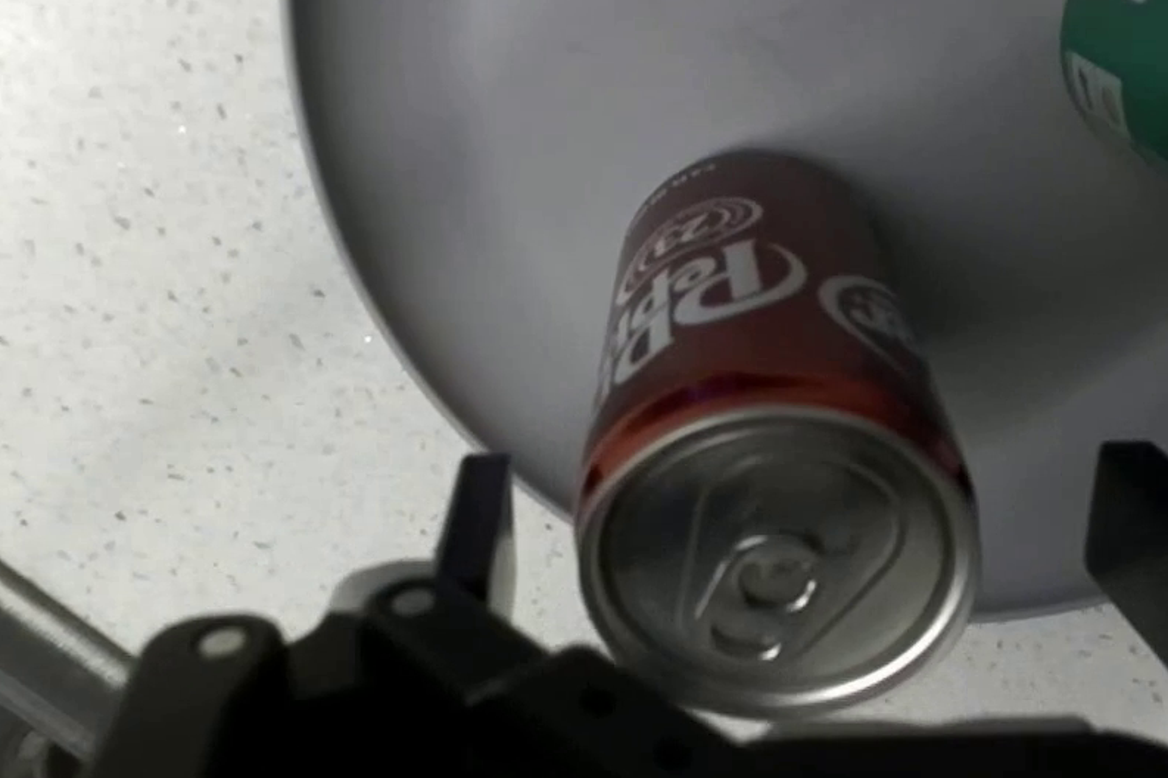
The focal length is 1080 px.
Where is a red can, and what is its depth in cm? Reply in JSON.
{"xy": [760, 308], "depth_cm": 15.3}
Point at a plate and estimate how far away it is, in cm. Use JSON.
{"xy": [519, 28], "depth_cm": 21.6}
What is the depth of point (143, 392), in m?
0.265
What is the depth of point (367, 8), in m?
0.210
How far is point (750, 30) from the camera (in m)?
0.215
